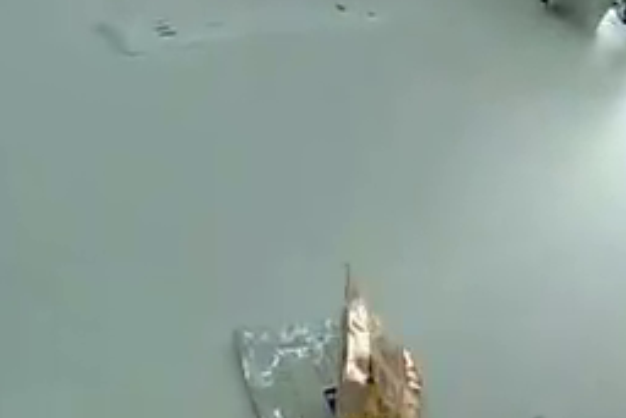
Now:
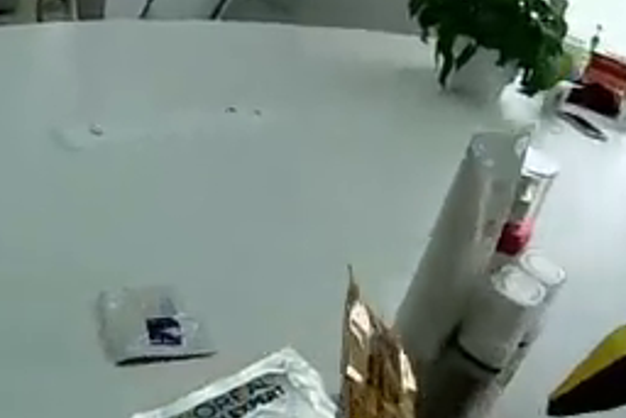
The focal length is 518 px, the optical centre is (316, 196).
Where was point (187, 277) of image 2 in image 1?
[358, 288]
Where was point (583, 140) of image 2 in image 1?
out of view
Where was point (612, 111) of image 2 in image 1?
out of view
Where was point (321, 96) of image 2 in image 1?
[429, 2]
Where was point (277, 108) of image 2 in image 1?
[388, 13]
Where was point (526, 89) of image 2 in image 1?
out of view
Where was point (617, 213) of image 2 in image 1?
out of view
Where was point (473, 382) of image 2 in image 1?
out of view
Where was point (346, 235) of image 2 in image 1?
[535, 206]
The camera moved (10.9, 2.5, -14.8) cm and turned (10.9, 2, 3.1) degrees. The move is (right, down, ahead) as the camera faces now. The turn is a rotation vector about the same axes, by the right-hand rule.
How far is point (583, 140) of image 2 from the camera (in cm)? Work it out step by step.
Same point in image 1: out of view, so can't triangulate
Depth ≈ 104.6 cm
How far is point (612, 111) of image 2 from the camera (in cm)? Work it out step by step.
Same point in image 1: out of view, so can't triangulate
Depth ≈ 141.3 cm
